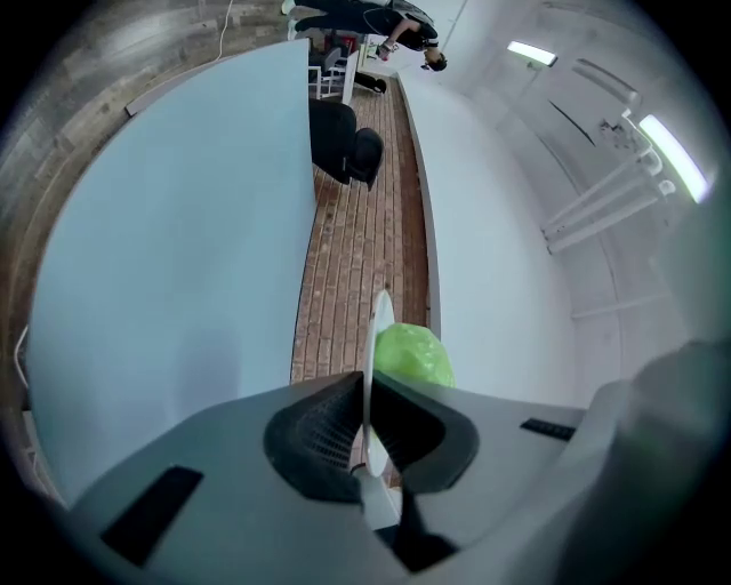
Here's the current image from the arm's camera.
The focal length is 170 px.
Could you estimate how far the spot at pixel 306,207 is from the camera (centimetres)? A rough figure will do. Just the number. 69
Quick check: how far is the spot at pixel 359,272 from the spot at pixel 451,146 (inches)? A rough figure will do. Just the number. 58
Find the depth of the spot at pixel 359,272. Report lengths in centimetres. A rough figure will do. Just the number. 87
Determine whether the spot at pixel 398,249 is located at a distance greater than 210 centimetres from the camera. no
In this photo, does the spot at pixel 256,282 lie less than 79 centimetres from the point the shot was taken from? yes
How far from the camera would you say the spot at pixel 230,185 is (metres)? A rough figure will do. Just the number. 0.20
